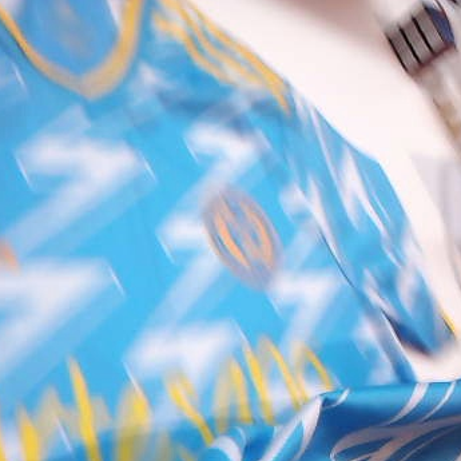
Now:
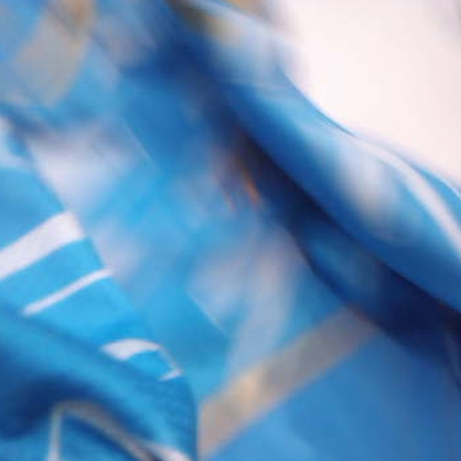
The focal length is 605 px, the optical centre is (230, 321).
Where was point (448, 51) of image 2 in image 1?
[422, 216]
